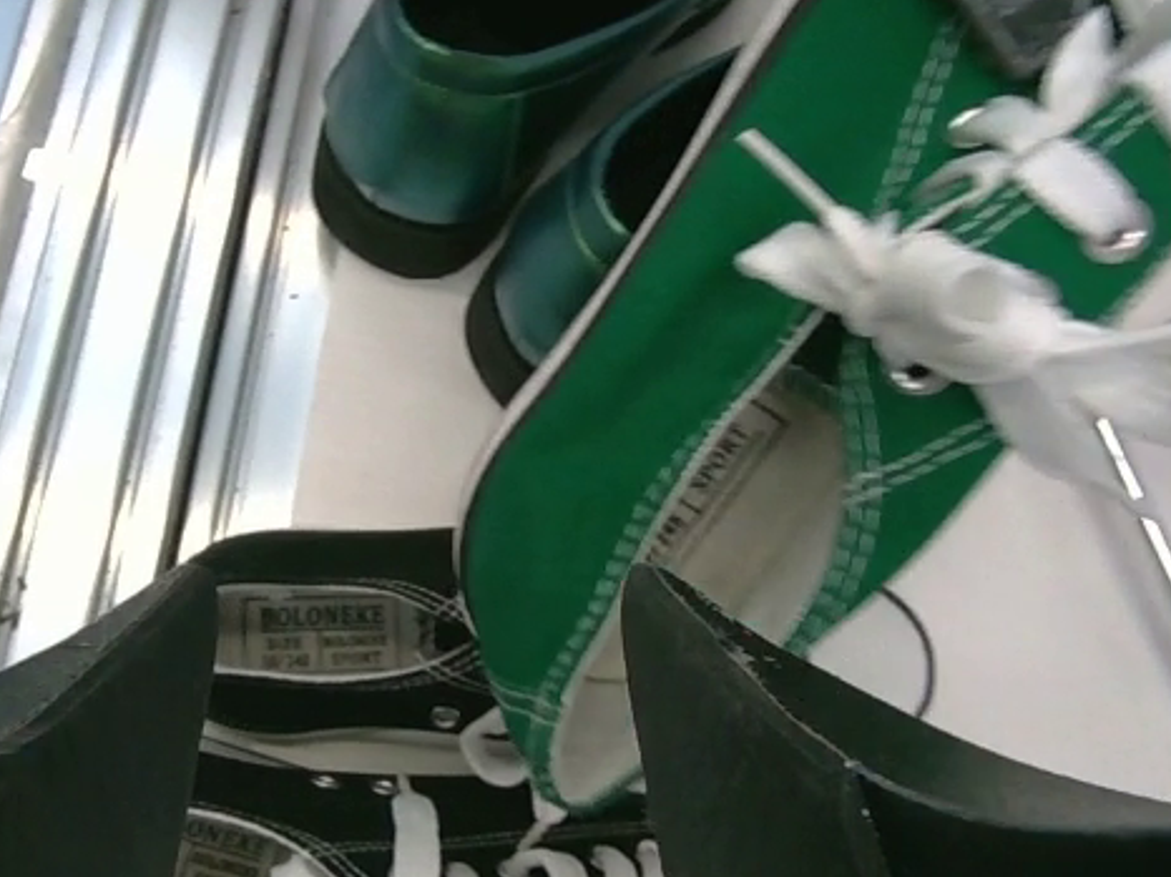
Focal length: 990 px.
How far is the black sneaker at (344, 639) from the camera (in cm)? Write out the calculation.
True size ≈ 6.9 cm
Endpoints: (344, 531), (344, 767)
Apparent size = 767 − 531 = 236 px
Distance from the camera = focal length × true size / apparent size = 990 × 6.9 / 236 = 28.9 cm
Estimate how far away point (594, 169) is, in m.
0.273
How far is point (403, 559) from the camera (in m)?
0.284
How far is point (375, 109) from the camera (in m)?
0.295
